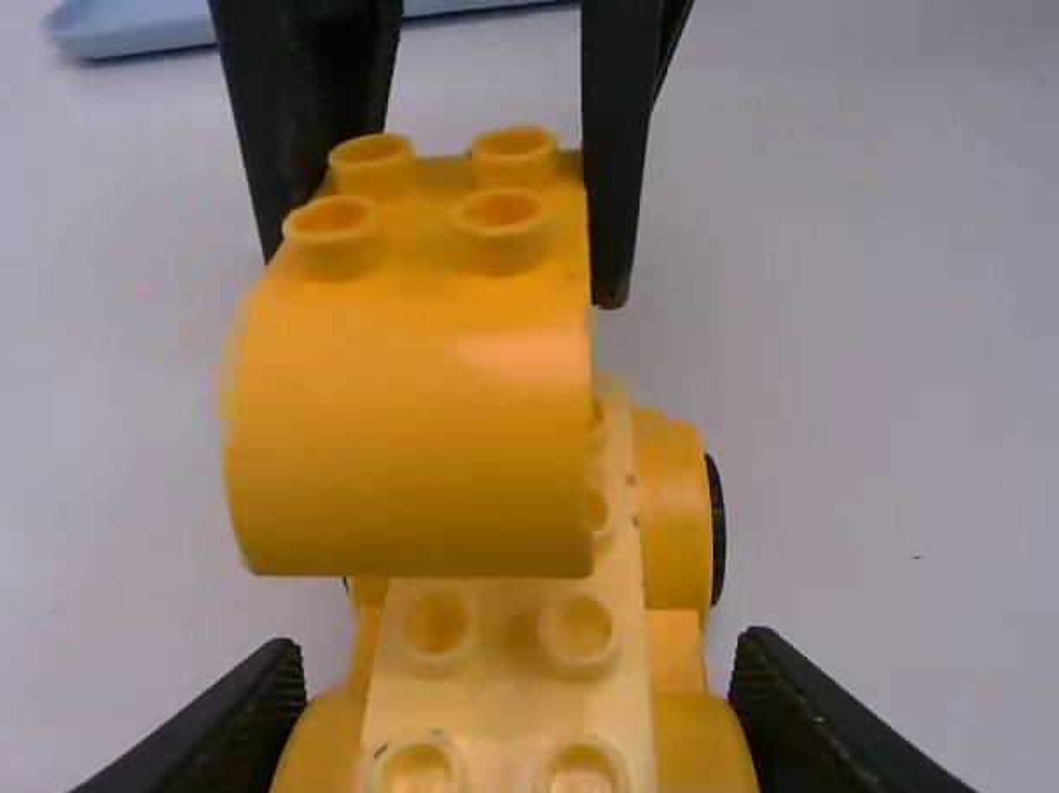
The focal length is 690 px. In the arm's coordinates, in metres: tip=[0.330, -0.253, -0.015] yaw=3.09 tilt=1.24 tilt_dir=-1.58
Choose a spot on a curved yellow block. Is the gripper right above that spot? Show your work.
Curved yellow block: pixel (408, 430)
Spot straight below the gripper: (518, 673)
Gap right in the image ≈ -0.001 m
Gap up in the image ≈ -0.003 m
Image right, in the arm's axes = (cos(yaw), sin(yaw)) = (cos(3.09), sin(3.09)) = (-0.999, 0.052)
Image up, in the arm's axes = (-sin(yaw), cos(yaw)) = (-0.052, -0.999)
Move = gap right * image right + gap up * image up = -0.001 * (-0.999, 0.052) + (-0.003) * (-0.052, -0.999) = (0.001, 0.003) m
New position = tip + move = (0.330, -0.253) + (0.001, 0.003) = (0.331, -0.250) m
Length of the move = sqrt(0.001^2 + 0.003^2) = 0.003 m
Lined up (within 0.02 m)? 0.003 < 0.02, so yes
